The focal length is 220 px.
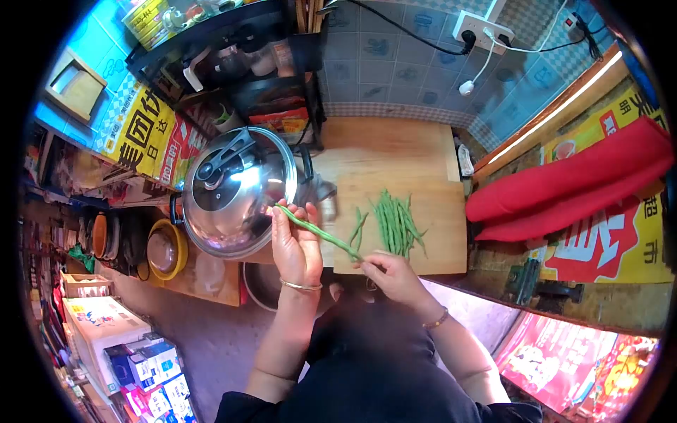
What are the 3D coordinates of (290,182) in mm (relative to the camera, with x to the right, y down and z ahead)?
(-144, -91, 502)

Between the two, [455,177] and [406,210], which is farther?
[455,177]

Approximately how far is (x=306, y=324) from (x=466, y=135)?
0.919 m

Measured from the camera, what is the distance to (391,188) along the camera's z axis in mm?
695

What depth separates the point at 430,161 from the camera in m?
0.734

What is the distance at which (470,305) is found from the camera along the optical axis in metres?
1.289

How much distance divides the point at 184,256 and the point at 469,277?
127.4cm

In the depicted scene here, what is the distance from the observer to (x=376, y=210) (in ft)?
2.181

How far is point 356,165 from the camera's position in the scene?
2.399 feet

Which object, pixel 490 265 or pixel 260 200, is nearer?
pixel 260 200

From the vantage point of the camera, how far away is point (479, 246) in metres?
0.694

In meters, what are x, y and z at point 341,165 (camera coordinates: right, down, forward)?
(-0.032, -0.189, 0.733)

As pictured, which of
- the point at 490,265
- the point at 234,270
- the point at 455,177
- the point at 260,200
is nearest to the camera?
the point at 260,200

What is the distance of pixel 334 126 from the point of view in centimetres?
76.2

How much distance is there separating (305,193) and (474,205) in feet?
1.777

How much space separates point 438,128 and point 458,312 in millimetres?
1248

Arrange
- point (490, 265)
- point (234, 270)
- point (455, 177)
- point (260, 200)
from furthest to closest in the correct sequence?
point (234, 270) > point (455, 177) > point (490, 265) > point (260, 200)

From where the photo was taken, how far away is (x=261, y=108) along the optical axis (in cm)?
51.1

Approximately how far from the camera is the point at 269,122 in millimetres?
576

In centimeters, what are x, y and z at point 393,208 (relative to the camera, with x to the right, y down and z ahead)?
(13.0, -3.6, 64.3)

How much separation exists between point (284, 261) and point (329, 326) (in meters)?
0.251

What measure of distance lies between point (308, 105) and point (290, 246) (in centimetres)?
38.5
